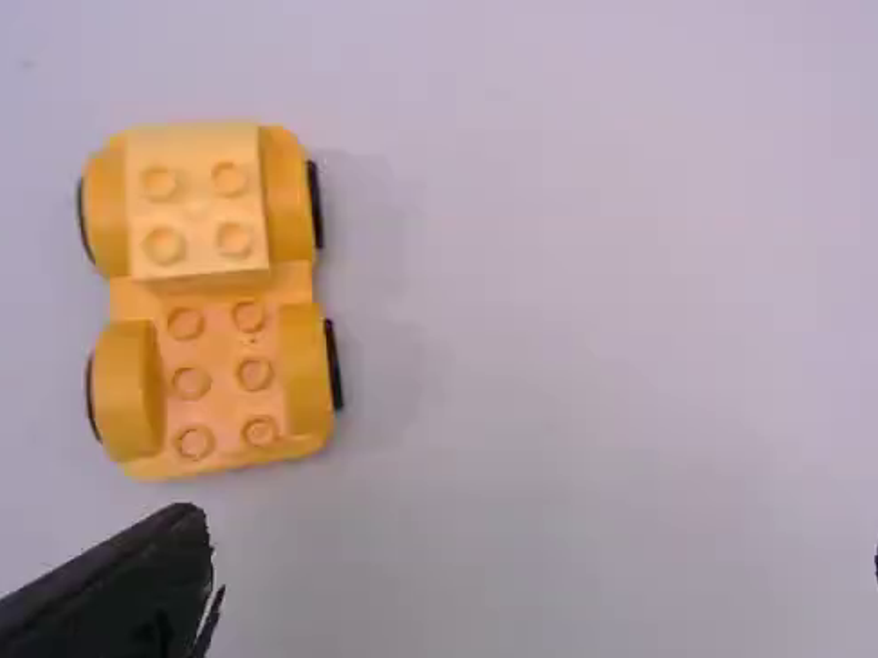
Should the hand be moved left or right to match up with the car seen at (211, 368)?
left
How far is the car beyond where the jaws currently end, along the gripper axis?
approximately 8.9cm
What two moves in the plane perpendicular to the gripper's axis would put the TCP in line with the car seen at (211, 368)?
left 9.0cm and down 3.0cm
